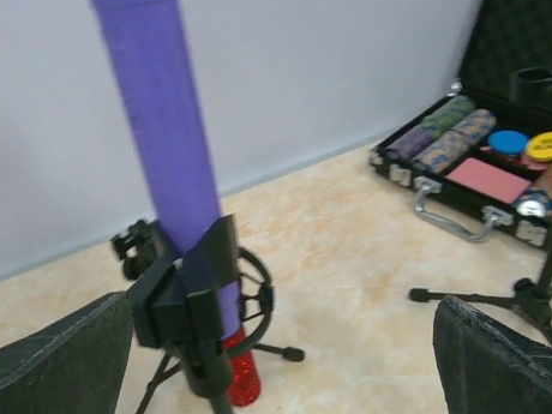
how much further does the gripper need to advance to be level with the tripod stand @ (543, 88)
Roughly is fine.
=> The gripper's remaining advance to be level with the tripod stand @ (543, 88) is 10 inches.
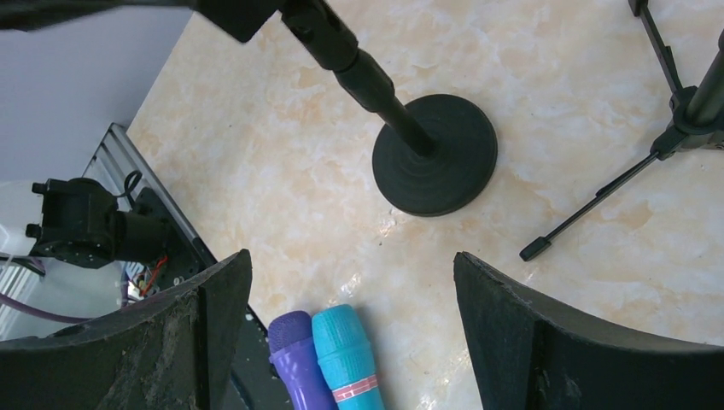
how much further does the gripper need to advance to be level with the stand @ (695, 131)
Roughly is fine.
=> The gripper's remaining advance to be level with the stand @ (695, 131) is 3 inches.
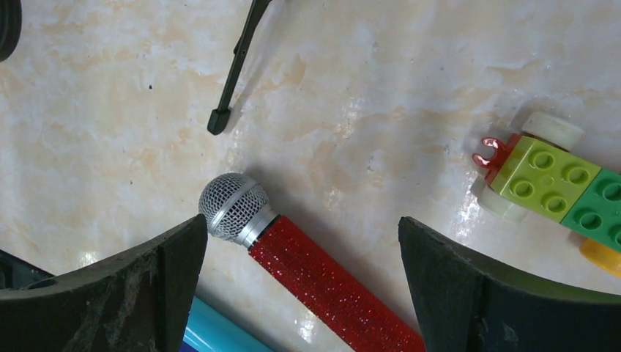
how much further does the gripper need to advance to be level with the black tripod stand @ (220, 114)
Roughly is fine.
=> The gripper's remaining advance to be level with the black tripod stand @ (220, 114) is 4 inches.
